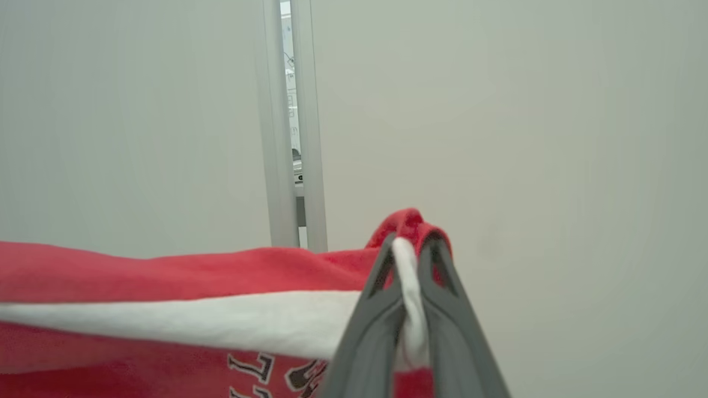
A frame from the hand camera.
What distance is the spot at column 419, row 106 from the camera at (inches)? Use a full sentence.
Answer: The spot at column 419, row 106 sits 20.5 inches from the camera.
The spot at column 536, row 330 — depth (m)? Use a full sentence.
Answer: The camera sees the spot at column 536, row 330 at a depth of 0.472 meters.
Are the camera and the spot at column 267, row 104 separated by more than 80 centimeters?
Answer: No.
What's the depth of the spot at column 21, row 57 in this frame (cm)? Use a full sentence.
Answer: The range from the camera to the spot at column 21, row 57 is 68.8 centimeters.
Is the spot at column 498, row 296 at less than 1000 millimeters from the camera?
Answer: Yes.
